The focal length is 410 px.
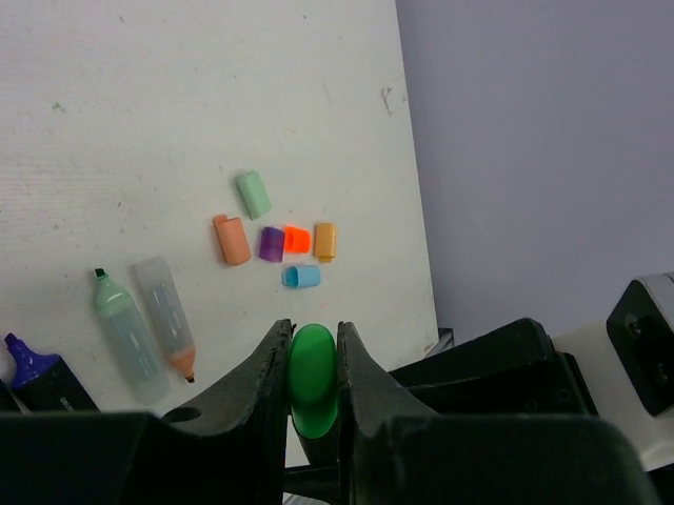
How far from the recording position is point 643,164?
61.0cm

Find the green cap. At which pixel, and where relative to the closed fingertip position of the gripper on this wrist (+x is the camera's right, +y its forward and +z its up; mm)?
(312, 381), offset (-1, -31, -11)

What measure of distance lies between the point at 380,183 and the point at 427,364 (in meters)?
0.460

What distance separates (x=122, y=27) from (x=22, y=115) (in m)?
0.103

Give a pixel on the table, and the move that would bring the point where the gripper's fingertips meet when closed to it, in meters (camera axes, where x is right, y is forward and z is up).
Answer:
(126, 126), offset (-0.149, 0.148, 0.118)

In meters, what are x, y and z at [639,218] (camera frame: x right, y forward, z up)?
(0.456, 0.625, 0.058)

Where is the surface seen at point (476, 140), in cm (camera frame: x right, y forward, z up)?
(23.7, 72.8, 20.5)

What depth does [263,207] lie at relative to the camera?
1.268 ft

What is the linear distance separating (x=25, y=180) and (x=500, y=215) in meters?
0.680

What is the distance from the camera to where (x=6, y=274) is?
0.762 feet

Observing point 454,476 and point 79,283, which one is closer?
point 454,476

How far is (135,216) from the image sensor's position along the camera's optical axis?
298 mm

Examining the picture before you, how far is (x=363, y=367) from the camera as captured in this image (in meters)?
0.097

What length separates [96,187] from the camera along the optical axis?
27.6cm

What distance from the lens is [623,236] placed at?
64.0 centimetres

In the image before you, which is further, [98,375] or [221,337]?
[221,337]

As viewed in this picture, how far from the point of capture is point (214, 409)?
7.1 centimetres

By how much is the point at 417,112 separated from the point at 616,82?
316 mm

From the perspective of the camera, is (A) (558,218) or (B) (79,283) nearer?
(B) (79,283)
